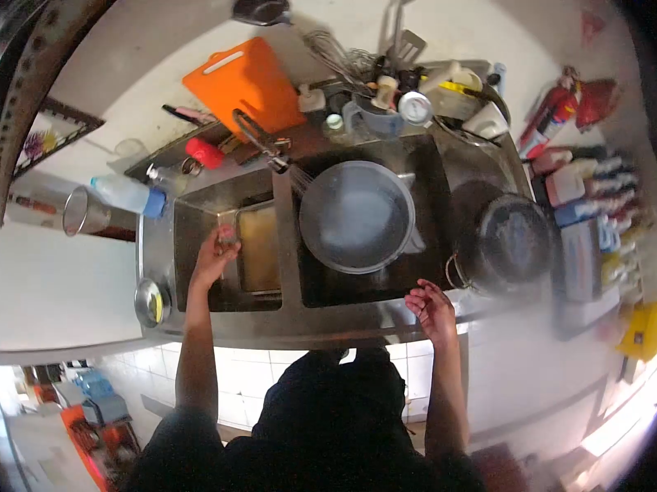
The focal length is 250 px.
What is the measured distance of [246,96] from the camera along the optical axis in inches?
23.63

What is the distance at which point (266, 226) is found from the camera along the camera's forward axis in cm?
106.5

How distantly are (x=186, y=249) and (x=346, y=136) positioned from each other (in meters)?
0.753

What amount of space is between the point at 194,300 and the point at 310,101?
1.915 feet

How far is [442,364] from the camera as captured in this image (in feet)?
1.424

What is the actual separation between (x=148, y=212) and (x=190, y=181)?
0.270m

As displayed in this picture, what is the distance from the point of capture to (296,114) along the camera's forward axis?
0.659 metres

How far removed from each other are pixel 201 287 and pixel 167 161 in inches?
26.79

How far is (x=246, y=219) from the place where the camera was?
1085 mm

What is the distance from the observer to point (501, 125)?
1.628 ft

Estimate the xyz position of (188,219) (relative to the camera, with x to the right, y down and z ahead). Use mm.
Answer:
(-585, -108, 938)

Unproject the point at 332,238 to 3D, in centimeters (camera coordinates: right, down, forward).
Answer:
(1.3, -2.5, 83.8)

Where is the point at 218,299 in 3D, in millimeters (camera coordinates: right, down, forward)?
(-519, 256, 1102)

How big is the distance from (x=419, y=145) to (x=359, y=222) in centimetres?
34.3

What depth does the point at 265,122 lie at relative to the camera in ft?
2.181

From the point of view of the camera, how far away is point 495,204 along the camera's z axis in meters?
0.445

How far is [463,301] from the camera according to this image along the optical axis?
59.0 cm
